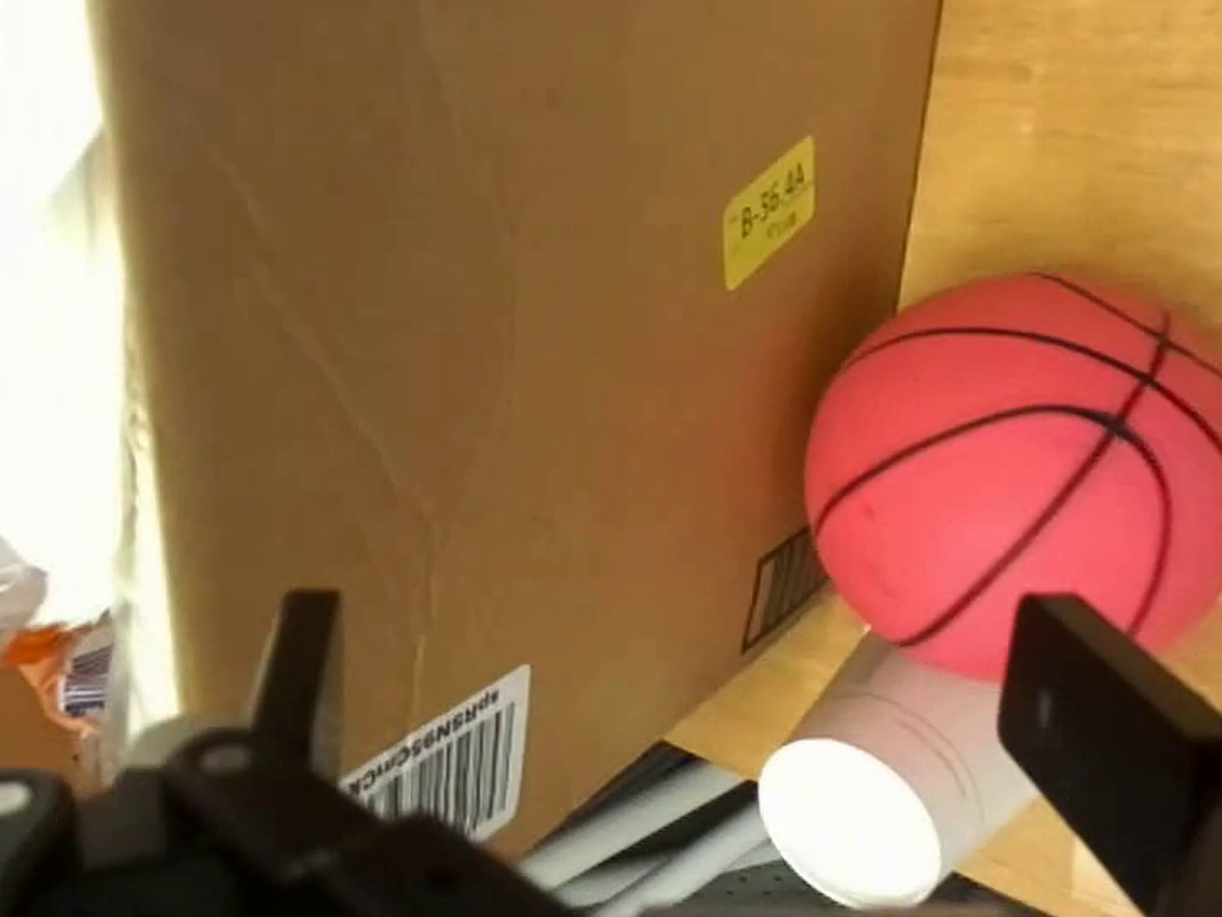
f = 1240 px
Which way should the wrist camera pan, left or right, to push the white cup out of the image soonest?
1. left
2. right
1. left
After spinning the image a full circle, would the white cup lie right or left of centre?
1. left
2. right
2. right
